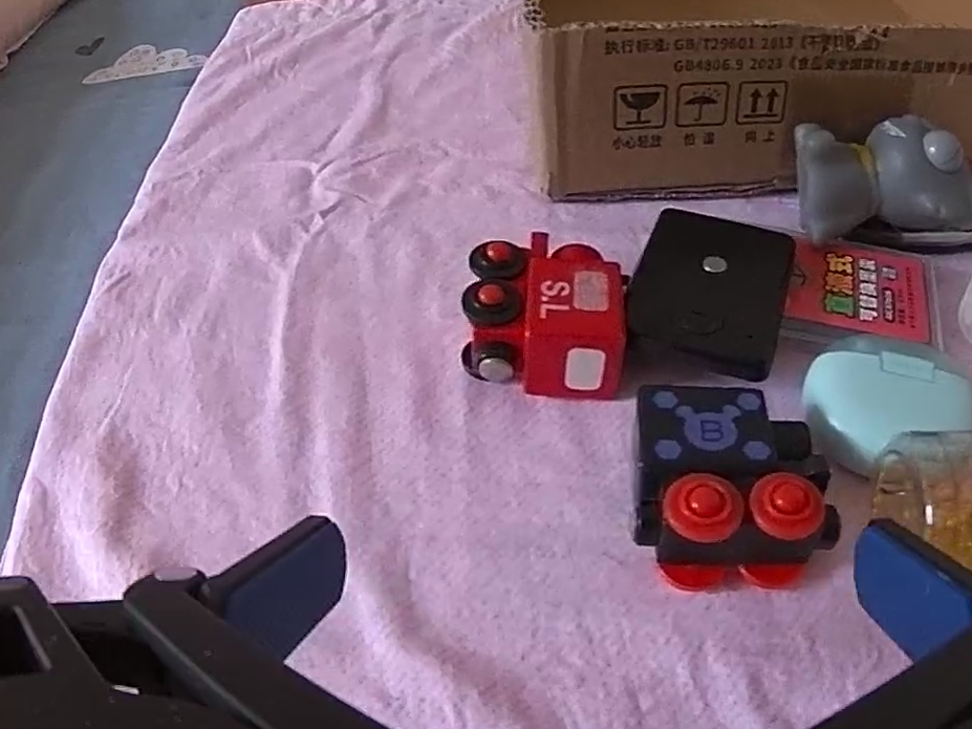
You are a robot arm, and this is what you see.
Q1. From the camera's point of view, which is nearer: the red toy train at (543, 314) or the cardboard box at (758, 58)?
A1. red toy train

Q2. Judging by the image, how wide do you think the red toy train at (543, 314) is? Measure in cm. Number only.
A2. 4.9

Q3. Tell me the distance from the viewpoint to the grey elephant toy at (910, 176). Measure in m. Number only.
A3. 0.261

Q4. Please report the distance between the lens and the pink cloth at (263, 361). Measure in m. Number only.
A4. 0.251

